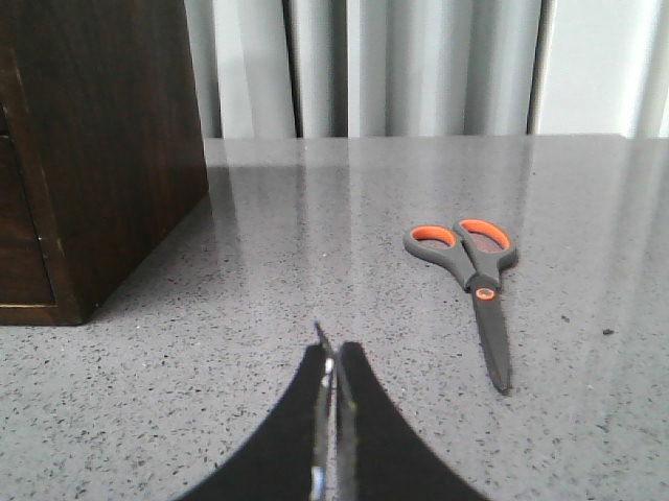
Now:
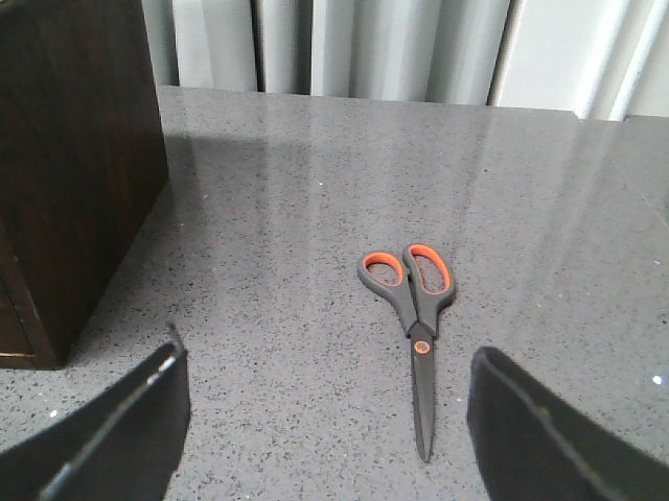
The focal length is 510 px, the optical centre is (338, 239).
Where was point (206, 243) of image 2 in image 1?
[243, 232]
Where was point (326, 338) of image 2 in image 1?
[373, 296]
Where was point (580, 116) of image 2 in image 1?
[627, 136]
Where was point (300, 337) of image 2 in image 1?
[344, 295]
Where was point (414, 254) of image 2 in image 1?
[466, 228]
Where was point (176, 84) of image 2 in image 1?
[219, 136]
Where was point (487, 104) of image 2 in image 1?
[527, 133]
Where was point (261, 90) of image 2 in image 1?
[300, 136]
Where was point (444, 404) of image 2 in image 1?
[519, 345]
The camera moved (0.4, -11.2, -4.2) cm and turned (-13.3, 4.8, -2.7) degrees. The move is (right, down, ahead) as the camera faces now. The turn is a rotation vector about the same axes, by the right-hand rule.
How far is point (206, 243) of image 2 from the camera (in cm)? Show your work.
Same point in image 1: (243, 232)
Lens distortion: small
Corrected for the turn = (243, 232) rotated by (13.3, -4.8, 2.7) degrees = (197, 104)
Shift in y = 104 − 243 = -139 px
Pixels from centre = 104 − 239 = -135 px
Depth = (focal length × move down − pixels from centre × move ahead) ÷ shift = (510 × (-11.2) − (-135) × (-4.2)) ÷ (-139) = (-5712 − 567) ÷ (-139) = -6279 ÷ (-139) = 45.2 cm
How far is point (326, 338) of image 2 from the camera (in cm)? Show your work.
Same point in image 1: (373, 296)
Lens distortion: small
Corrected for the turn = (373, 296) rotated by (13.3, -4.8, 2.7) degrees = (330, 178)
Shift in y = 178 − 338 = -160 px
Pixels from centre = 178 − 239 = -61 px
Depth = (focal length × move down − pixels from centre × move ahead) ÷ shift = (510 × (-11.2) − (-61) × (-4.2)) ÷ (-160) = (-5712 − 256.2) ÷ (-160) = -5968.2 ÷ (-160) = 37.3 cm
